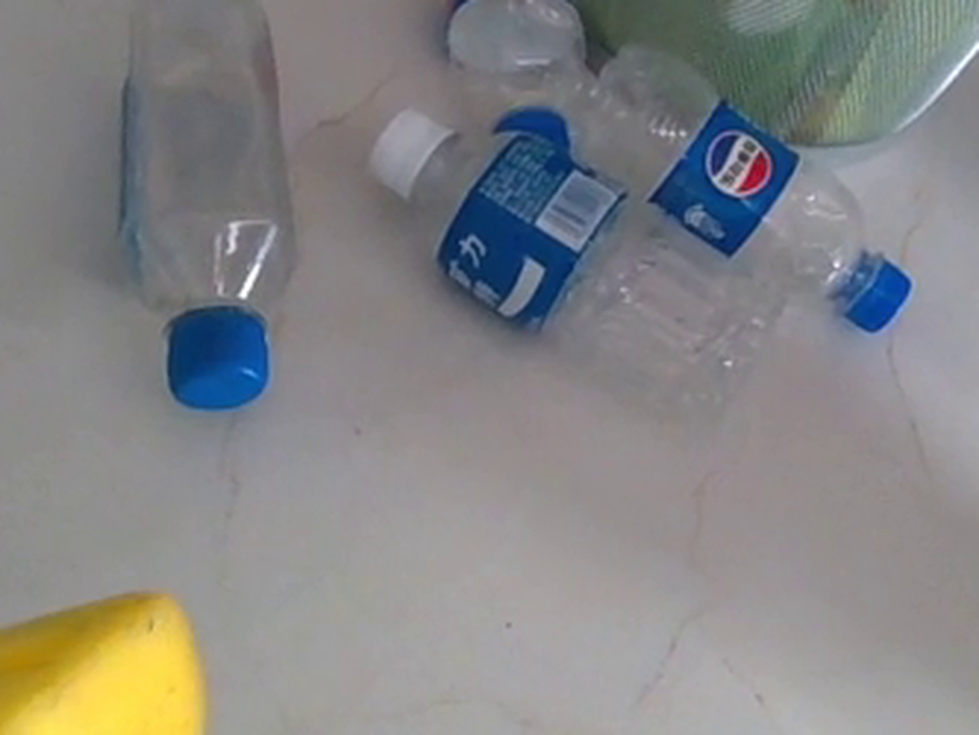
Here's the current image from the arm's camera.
Input: For my lab report, what is the width of the blue cap near 216,342?
Output: About 3.0 cm.
Input: What's the straight distance from the bottle near 210,239 over to the blue cap near 216,342?
Output: About 3.7 cm.
